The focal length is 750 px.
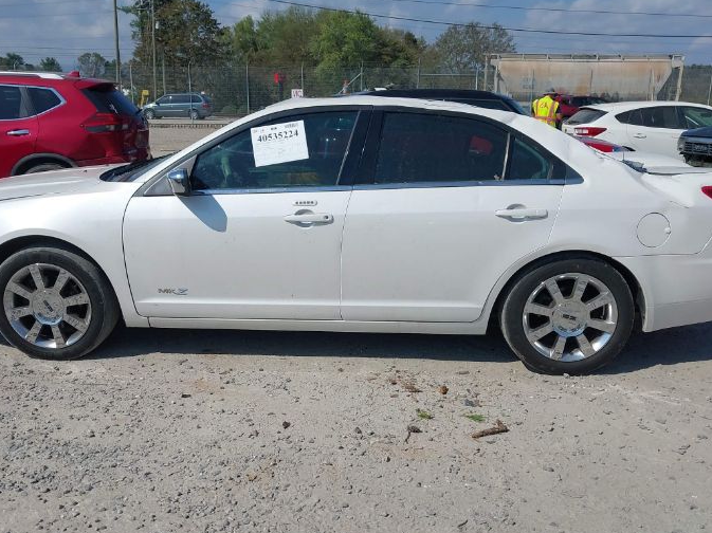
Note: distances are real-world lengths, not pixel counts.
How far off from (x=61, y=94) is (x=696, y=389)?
24.3 feet

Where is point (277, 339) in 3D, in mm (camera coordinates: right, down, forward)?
(-543, 510, 5191)

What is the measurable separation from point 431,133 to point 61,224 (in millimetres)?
2292

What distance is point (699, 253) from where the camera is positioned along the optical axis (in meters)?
4.50

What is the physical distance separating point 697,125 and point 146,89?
33628mm

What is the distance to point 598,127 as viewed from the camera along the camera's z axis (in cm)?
1286

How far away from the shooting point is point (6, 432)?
12.4ft

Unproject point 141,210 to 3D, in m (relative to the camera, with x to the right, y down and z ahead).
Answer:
(-1.29, -0.33, 4.50)

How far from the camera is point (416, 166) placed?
14.8 feet

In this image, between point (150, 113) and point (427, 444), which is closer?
point (427, 444)

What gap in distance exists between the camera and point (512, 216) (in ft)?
14.3

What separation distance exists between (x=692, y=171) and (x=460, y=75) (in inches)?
1371

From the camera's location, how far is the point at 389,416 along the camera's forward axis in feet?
13.3

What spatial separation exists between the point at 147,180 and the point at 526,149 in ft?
7.47

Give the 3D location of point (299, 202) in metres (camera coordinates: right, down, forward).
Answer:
(-0.33, -0.38, 4.44)

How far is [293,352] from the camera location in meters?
4.96

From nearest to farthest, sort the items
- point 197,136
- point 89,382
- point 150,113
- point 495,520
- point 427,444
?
point 495,520 → point 427,444 → point 89,382 → point 197,136 → point 150,113

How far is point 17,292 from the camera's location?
4633 millimetres

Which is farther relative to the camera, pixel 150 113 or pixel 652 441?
pixel 150 113

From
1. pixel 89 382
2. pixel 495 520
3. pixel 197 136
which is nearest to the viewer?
pixel 495 520

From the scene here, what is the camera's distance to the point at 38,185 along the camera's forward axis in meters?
4.97

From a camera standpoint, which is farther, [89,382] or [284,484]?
[89,382]

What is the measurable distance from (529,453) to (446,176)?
170 cm
